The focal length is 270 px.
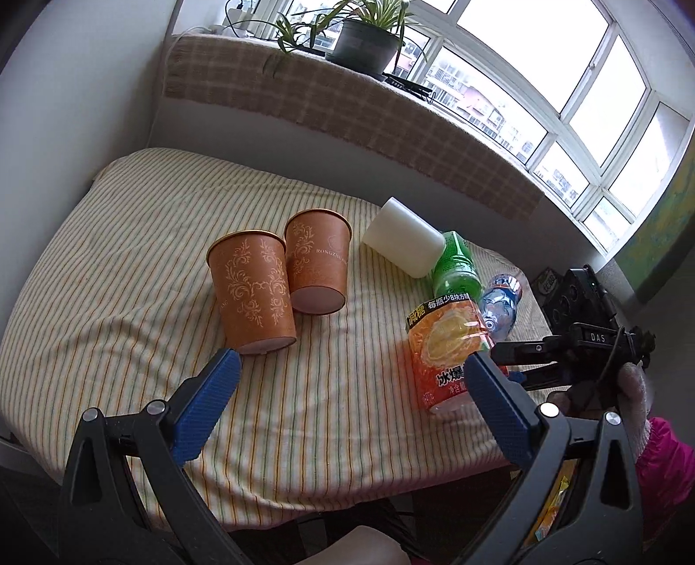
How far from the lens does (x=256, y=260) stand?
0.638ft

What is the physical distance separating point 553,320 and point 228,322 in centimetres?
33.3

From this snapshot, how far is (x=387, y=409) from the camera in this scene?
0.22 meters

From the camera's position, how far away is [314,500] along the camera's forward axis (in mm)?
158

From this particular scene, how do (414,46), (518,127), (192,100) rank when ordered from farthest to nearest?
(518,127)
(414,46)
(192,100)

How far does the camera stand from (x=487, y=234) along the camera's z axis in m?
0.66

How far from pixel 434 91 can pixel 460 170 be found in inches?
32.84

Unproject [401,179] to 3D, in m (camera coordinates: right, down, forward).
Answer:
(0.114, -0.217, 0.535)

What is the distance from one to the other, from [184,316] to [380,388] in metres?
0.19

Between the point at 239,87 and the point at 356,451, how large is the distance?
55.5cm

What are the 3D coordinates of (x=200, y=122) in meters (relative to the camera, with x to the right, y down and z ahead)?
(-0.288, -0.308, 0.401)

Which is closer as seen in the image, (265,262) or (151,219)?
(265,262)

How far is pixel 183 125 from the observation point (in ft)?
1.30

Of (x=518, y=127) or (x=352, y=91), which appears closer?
(x=352, y=91)

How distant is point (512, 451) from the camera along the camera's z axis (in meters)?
0.06

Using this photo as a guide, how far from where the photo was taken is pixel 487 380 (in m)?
0.09

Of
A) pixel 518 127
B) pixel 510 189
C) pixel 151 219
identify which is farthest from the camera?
pixel 518 127

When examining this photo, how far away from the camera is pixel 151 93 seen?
32.0 cm

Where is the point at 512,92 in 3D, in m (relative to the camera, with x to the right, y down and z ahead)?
(0.842, -0.965, 0.933)

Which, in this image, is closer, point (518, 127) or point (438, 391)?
point (438, 391)

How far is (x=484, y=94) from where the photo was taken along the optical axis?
988 mm

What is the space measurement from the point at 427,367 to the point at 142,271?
282mm

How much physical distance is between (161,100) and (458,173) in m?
0.65
